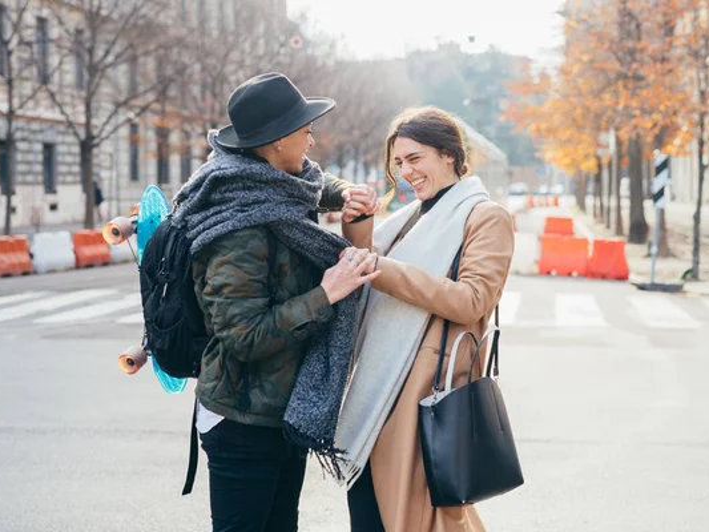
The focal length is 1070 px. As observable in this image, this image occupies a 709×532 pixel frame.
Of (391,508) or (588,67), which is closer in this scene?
(391,508)

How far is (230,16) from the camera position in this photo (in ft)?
164

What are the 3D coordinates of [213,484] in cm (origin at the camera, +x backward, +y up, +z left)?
(-304, -62, 40)

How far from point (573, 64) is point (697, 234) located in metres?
11.5

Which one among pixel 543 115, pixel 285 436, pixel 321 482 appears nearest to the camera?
pixel 285 436

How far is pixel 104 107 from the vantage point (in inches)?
1671

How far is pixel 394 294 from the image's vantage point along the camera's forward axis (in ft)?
10.1

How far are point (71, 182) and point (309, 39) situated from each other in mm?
13475

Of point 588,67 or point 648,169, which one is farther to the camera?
point 648,169

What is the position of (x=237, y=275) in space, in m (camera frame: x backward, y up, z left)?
(-2.80, -0.03, 0.31)

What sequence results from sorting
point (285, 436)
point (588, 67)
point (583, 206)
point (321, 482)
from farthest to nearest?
point (583, 206), point (588, 67), point (321, 482), point (285, 436)

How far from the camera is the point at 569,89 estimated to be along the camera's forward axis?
1212 inches

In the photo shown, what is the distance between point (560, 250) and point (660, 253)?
421cm

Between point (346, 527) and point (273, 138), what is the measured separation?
2.76 meters

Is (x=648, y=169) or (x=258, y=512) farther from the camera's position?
(x=648, y=169)

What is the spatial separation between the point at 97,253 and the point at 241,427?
1993cm

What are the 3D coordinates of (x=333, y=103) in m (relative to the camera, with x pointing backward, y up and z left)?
(-3.14, 0.48, 0.06)

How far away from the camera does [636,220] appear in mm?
27175

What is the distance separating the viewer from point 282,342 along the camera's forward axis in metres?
2.85

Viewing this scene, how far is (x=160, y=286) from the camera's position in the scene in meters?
2.96

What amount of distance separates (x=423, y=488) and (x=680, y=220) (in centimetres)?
4285

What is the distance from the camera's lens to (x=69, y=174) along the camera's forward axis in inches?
1568

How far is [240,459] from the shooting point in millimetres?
2998
